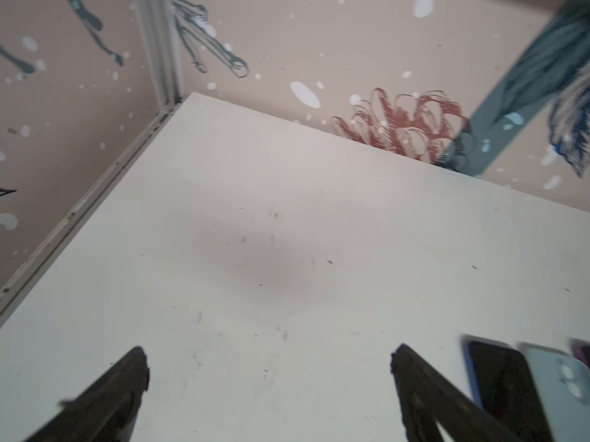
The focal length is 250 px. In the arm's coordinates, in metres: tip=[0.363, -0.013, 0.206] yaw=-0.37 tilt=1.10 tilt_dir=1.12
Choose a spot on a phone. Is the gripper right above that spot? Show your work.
Phone: pixel (504, 390)
Spot straight below the gripper: (238, 390)
Error right in the picture ~ 0.290 m
Error up in the picture ~ -0.003 m
Picture right, in the arm's axes = (cos(yaw), sin(yaw)) = (cos(-0.37), sin(-0.37)) = (0.932, -0.362)
Picture up, in the arm's axes = (-sin(yaw), cos(yaw)) = (0.362, 0.932)
Move = error right * picture right + error up * picture up = 0.290 * (0.932, -0.362) + (-0.003) * (0.362, 0.932) = (0.269, -0.108) m
New position = tip + move = (0.363, -0.013) + (0.269, -0.108) = (0.632, -0.121) m
Length of the move = sqrt(0.269**2 + (-0.108)**2) = 0.290 m
Lined up (within 0.02 m)? 0.290 >= 0.02, so no
